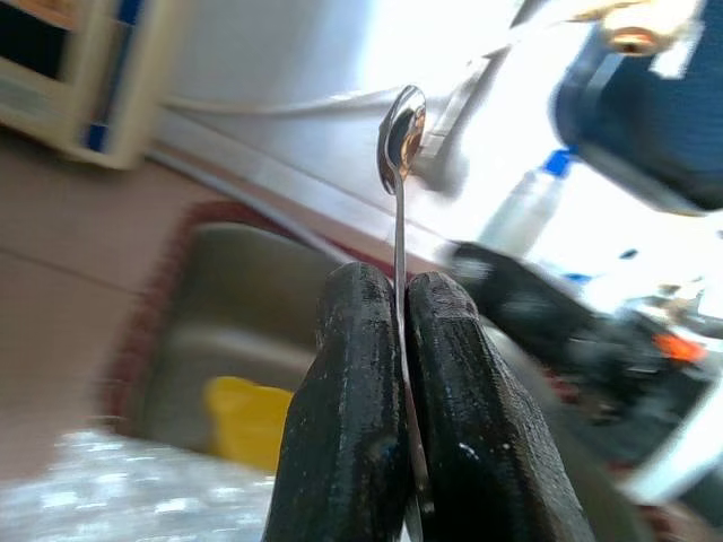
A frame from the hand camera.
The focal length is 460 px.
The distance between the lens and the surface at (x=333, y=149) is 505 mm.
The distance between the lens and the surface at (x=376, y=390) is 61 mm.
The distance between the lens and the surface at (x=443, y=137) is 514 mm.
